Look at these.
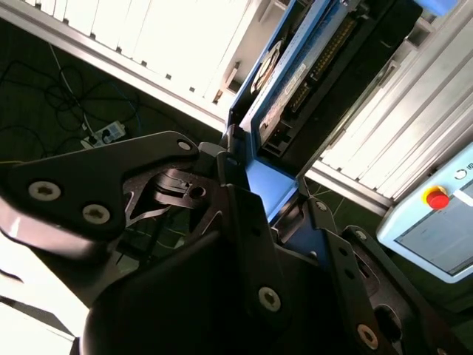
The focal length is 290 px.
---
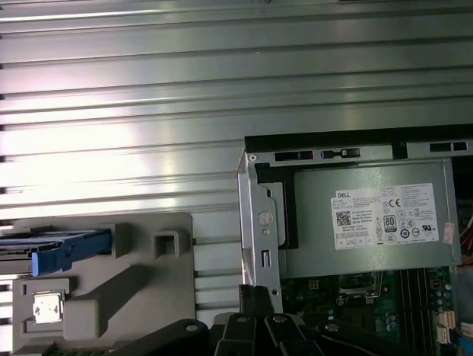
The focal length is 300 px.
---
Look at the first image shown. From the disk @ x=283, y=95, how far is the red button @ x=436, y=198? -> About 43.8 centimeters.
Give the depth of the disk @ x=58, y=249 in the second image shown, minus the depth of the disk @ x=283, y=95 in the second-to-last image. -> 8.7 centimeters.
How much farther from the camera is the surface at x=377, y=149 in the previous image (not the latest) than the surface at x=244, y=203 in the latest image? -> 10.9 centimeters.
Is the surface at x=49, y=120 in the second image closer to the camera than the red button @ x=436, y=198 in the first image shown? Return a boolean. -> True
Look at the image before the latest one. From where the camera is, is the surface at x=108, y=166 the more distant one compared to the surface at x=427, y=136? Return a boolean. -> False
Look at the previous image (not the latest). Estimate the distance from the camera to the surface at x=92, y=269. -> About 6.8 centimeters.
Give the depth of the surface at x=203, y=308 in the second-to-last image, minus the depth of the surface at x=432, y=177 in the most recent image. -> -15.7 centimeters.
